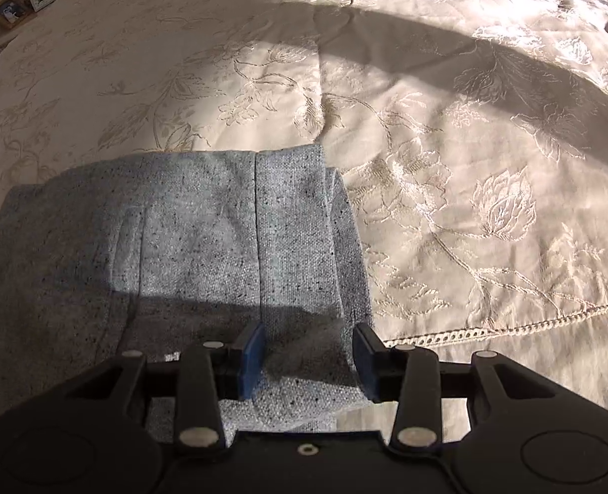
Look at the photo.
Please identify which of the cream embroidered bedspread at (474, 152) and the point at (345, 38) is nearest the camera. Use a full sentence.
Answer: Between the cream embroidered bedspread at (474, 152) and the point at (345, 38), the one closer to the camera is the cream embroidered bedspread at (474, 152).
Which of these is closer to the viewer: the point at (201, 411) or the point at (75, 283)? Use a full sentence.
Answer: Measured from the camera, the closer of the point at (201, 411) and the point at (75, 283) is the point at (201, 411).
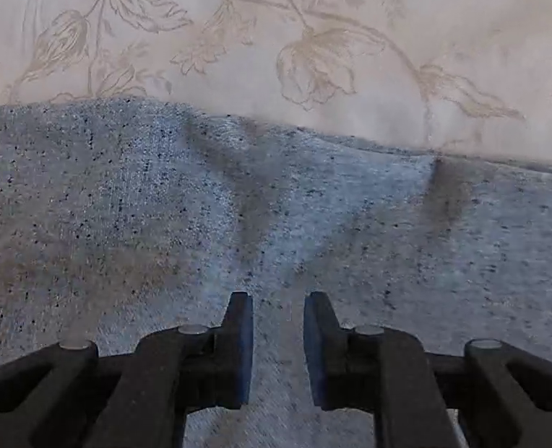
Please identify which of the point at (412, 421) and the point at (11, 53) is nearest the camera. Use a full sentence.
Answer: Between the point at (412, 421) and the point at (11, 53), the one closer to the camera is the point at (412, 421).
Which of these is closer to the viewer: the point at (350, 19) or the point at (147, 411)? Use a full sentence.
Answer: Measured from the camera, the closer of the point at (350, 19) and the point at (147, 411) is the point at (147, 411).
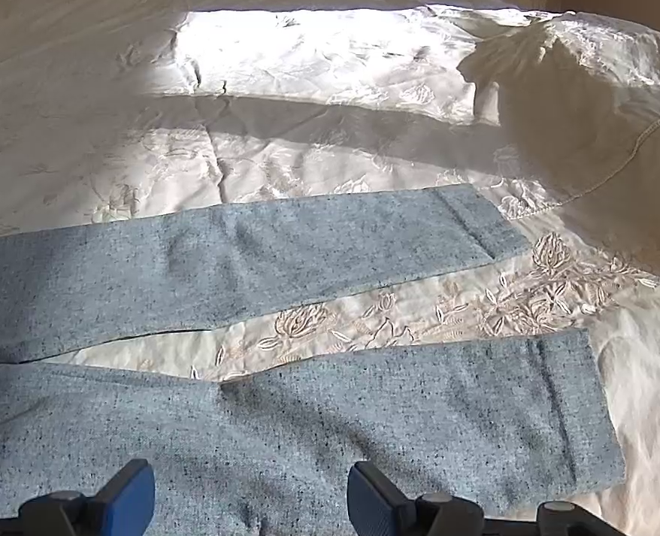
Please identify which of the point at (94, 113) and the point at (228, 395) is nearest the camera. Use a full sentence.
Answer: Between the point at (94, 113) and the point at (228, 395), the one closer to the camera is the point at (228, 395).
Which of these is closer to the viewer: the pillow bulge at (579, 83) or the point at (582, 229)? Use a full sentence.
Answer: Measured from the camera, the closer of the pillow bulge at (579, 83) and the point at (582, 229) is the point at (582, 229).
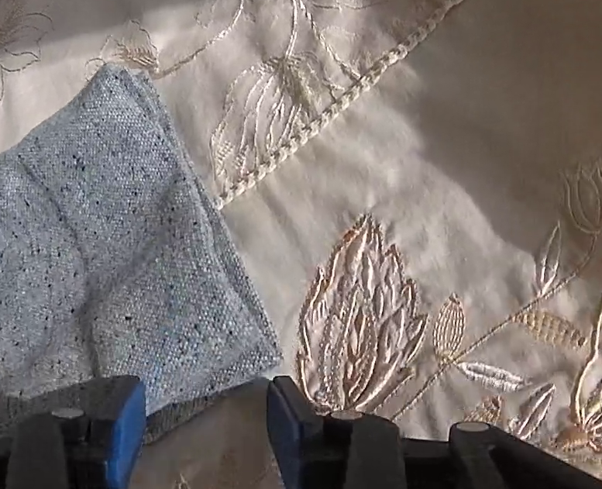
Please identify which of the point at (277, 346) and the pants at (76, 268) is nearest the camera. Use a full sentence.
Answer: Between the point at (277, 346) and the pants at (76, 268), the one closer to the camera is the point at (277, 346).
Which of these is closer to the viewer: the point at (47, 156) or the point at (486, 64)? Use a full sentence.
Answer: Measured from the camera, the closer of the point at (47, 156) and the point at (486, 64) is the point at (486, 64).
